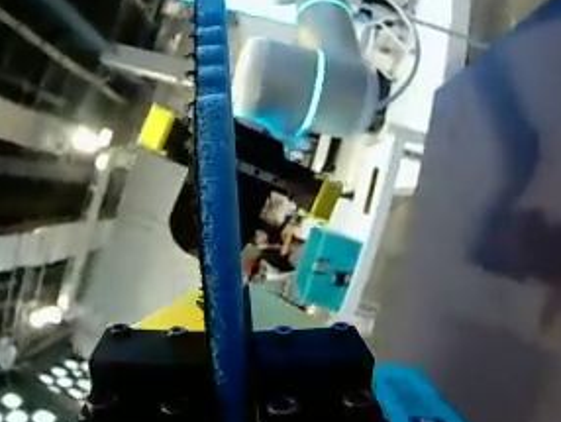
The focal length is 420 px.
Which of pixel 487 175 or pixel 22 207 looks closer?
pixel 487 175

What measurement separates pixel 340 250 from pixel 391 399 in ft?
3.426

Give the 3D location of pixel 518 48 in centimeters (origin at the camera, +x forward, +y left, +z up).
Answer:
(61.0, -43.4, 26.1)

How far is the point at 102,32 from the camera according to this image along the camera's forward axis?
593.1cm

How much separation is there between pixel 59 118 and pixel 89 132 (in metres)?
0.920

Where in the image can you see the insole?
(212, 216)

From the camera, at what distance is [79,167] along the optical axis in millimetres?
6993

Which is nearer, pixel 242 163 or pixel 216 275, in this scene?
pixel 216 275

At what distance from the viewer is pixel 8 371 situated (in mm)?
6564

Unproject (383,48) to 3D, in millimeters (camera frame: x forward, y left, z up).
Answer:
(4110, -1141, 1690)

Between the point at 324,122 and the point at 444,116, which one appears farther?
the point at 444,116

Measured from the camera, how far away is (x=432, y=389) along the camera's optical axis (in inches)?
24.41

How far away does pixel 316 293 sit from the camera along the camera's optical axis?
5.189 ft

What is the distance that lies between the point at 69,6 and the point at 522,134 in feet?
20.267

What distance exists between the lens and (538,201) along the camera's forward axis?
50.2cm

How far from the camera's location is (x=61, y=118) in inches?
236.25

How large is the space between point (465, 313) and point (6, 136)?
6.115m

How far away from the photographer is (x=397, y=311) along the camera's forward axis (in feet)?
3.005
